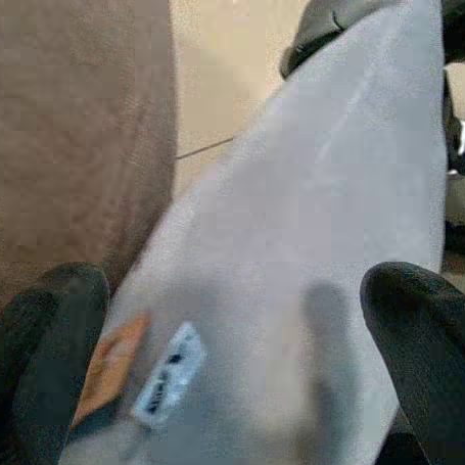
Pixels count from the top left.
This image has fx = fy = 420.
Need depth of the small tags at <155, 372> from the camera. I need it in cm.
about 11 centimeters
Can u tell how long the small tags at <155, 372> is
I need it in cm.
about 3 centimeters
